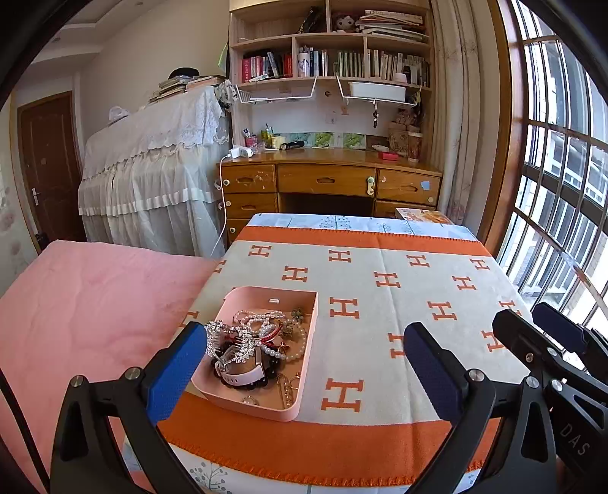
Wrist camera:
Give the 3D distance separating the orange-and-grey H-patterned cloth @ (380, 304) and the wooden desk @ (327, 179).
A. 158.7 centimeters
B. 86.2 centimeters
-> B
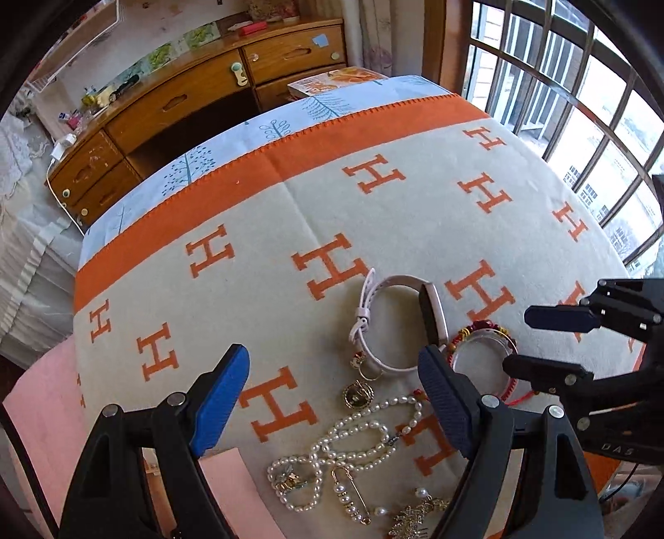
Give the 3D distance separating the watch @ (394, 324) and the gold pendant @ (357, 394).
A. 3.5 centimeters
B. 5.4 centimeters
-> B
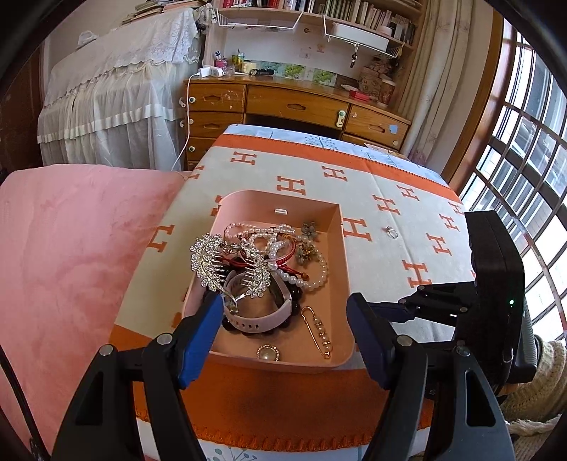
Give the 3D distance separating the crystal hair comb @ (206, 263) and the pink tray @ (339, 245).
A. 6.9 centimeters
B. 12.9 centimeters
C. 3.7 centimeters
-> B
